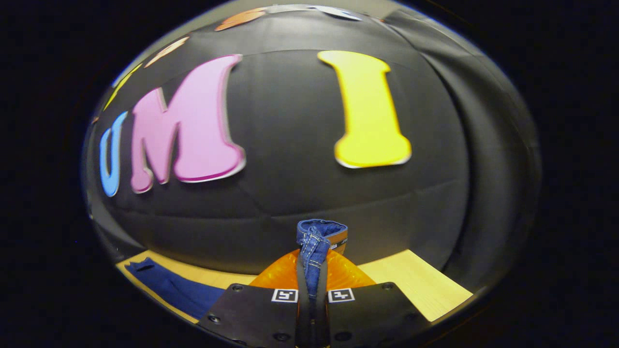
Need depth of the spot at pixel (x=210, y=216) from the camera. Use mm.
281 mm.
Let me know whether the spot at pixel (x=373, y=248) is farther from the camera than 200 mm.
Yes.
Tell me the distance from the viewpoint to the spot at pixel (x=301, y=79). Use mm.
237 mm.
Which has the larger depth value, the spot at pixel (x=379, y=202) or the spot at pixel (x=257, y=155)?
The spot at pixel (x=379, y=202).
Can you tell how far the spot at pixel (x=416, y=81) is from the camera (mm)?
257 mm.
